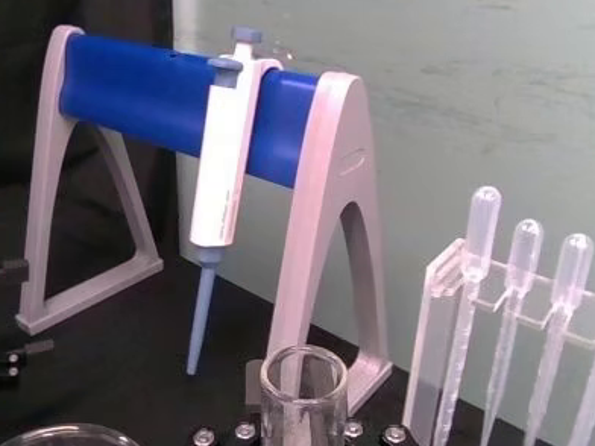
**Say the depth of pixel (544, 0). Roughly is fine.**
0.64 metres

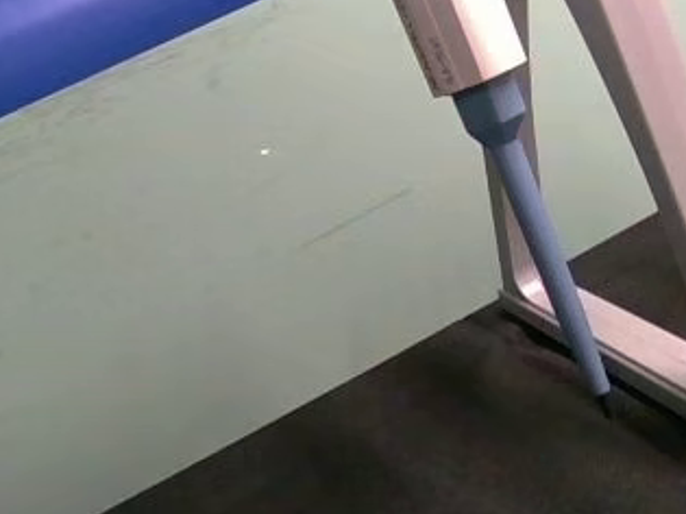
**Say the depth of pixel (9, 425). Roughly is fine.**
0.70 metres

